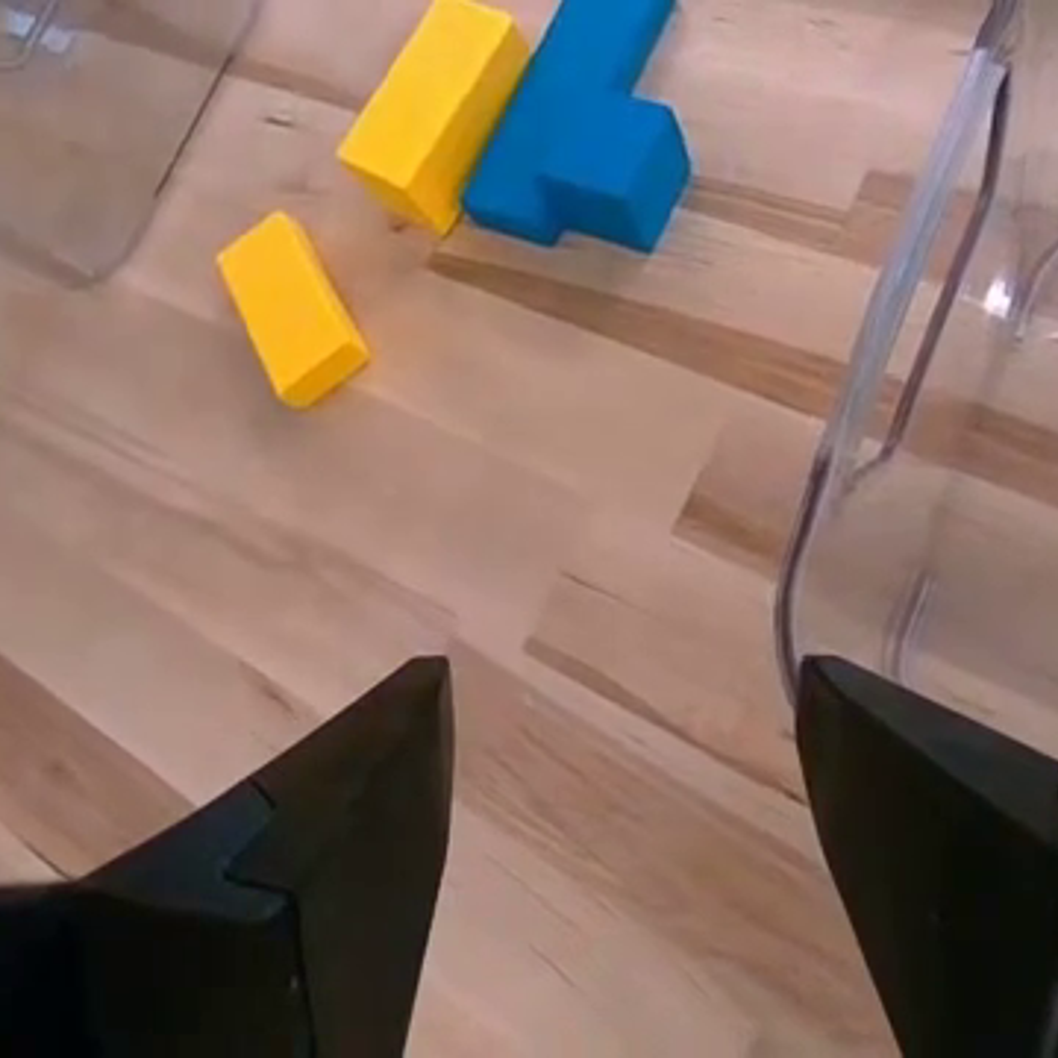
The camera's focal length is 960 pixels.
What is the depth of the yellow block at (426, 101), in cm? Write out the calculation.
Actual span ≈ 3.5 cm
Edge pixels: (383, 81), (489, 131)
Span in the image = √((489 − 383)² + (131 − 81)²) = 117 px
Depth = focal length × actual span ÷ span in the image = 960 × 3.5 ÷ 117 = 28.7 cm
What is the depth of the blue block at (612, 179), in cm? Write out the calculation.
Actual span ≈ 3.8 cm
Edge pixels: (594, 237), (639, 100)
Span in the image = √((639 − 594)² + (237 − 100)²) = 144 px
Depth = focal length × actual span ÷ span in the image = 960 × 3.8 ÷ 144 = 25.3 cm
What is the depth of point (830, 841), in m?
0.097
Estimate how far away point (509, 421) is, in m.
0.281
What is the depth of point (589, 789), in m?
0.248
